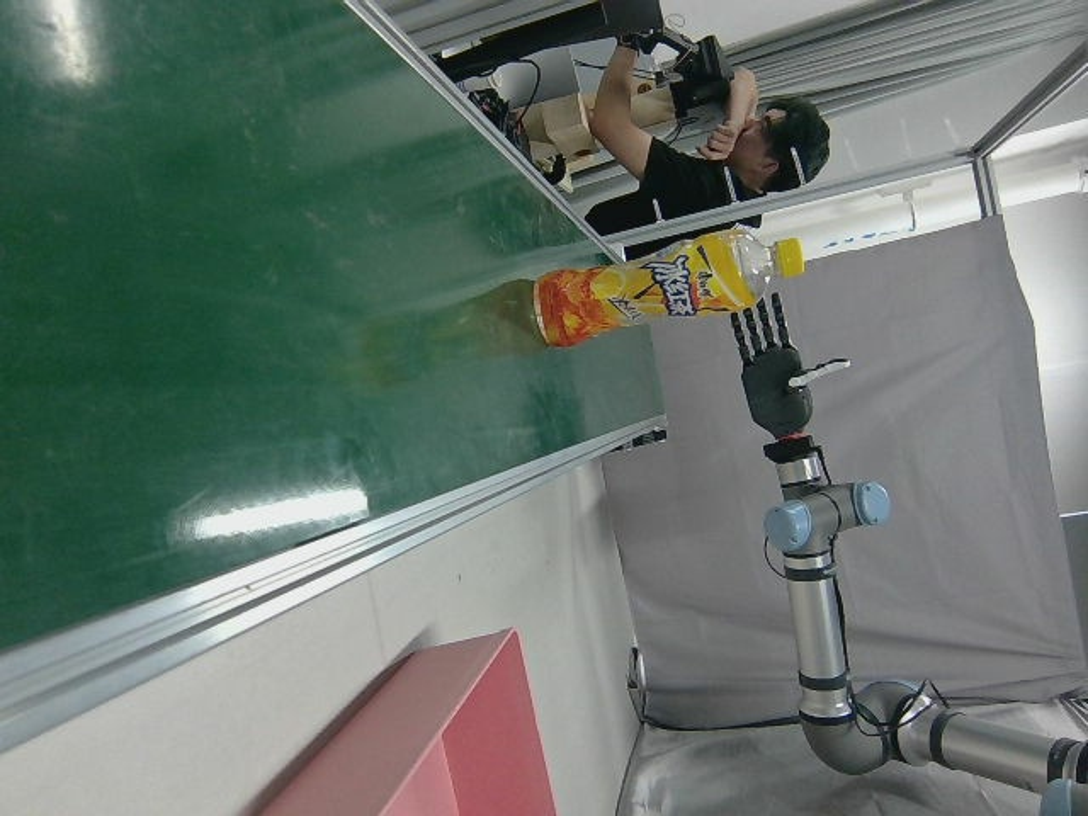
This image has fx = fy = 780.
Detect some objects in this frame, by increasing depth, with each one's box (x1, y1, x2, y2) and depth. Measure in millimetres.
- yellow drink bottle: [534, 228, 804, 347], 633 mm
- pink box: [262, 629, 556, 816], 778 mm

